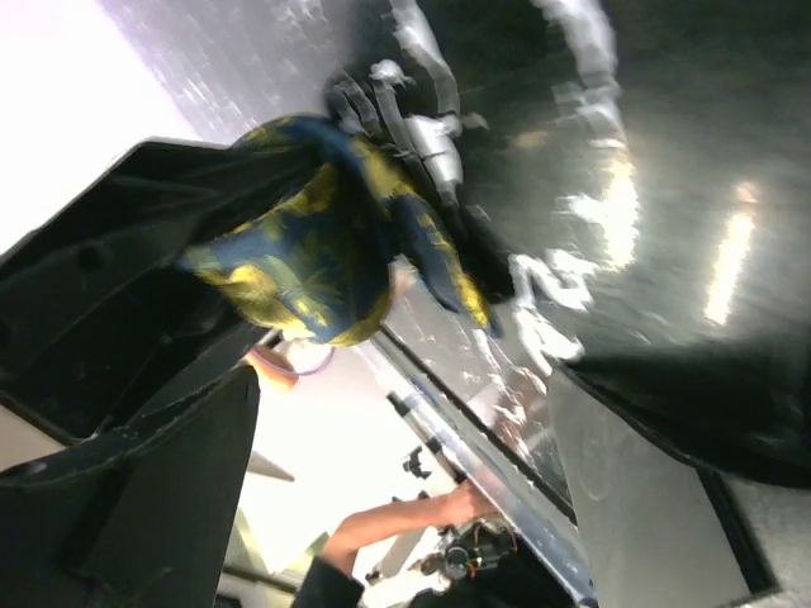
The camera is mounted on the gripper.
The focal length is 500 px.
In camera coordinates, the fabric at (302, 269) has a depth of 0.15 m.
In the photo, the fabric at (302, 269) is found to the left of the gripper.
